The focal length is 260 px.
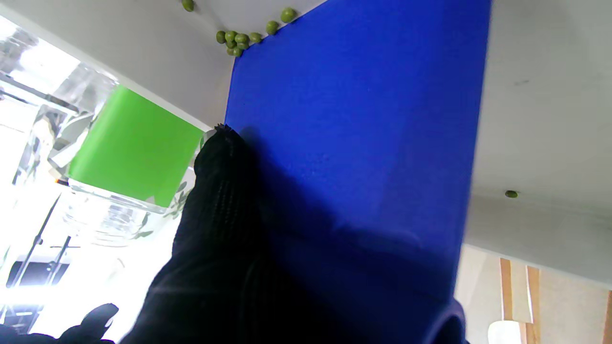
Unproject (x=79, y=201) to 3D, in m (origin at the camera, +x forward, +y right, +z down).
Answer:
(0.163, -0.138, 0.016)

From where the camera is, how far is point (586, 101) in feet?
0.278

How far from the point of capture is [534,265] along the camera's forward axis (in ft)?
0.581

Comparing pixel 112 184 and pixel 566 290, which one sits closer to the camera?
pixel 112 184

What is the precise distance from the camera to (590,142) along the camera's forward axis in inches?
4.01

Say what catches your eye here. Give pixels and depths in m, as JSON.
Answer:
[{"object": "stray bean", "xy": [510, 194], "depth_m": 0.174}, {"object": "beans", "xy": [238, 39], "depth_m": 0.123}]

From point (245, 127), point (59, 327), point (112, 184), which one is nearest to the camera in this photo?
point (245, 127)

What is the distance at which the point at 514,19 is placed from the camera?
0.070 metres

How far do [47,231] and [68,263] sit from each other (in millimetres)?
223

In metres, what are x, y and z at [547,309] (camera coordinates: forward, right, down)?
(0.316, 0.306, 0.165)

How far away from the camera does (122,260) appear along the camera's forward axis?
3.100ft

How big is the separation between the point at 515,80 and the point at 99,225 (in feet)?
0.758

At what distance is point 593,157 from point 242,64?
0.164 metres

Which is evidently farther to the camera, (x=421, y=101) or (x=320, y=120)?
(x=320, y=120)

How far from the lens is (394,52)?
0.068 metres

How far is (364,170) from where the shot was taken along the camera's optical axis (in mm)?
69

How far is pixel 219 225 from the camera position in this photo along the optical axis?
0.218 ft
